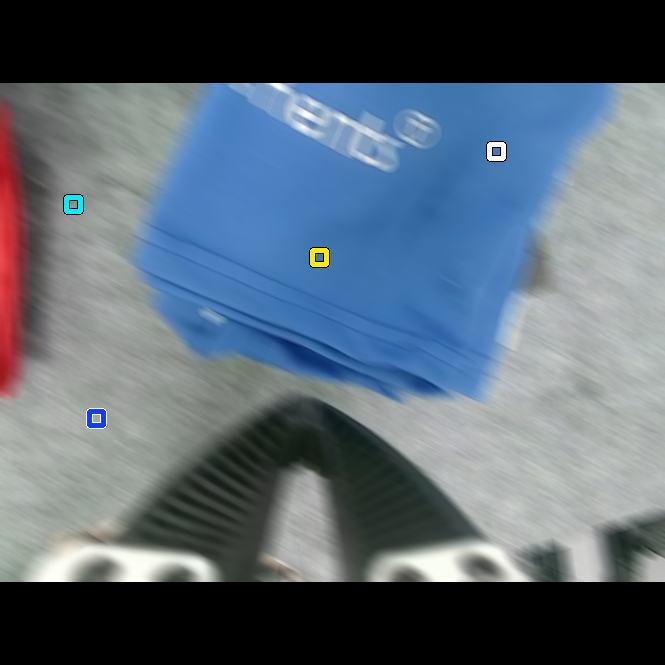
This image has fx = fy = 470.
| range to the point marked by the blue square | 255 mm |
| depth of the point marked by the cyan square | 240 mm |
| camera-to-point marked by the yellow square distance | 192 mm |
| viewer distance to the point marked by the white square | 189 mm |
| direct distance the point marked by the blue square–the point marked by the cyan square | 113 mm |
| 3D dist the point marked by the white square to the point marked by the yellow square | 83 mm |
